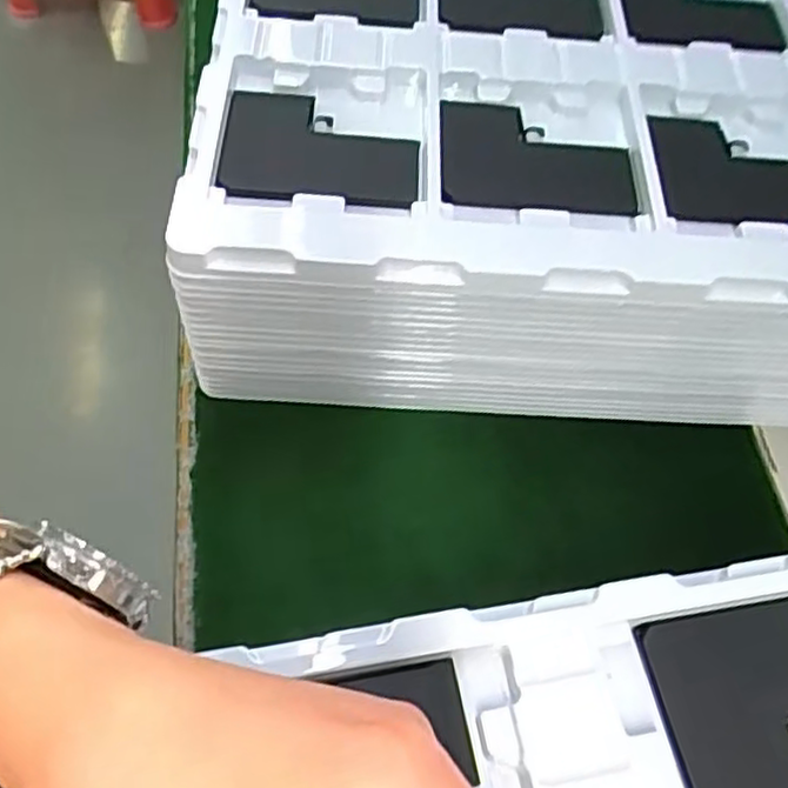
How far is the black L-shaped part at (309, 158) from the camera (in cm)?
36.6
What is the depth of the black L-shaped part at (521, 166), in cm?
37.1
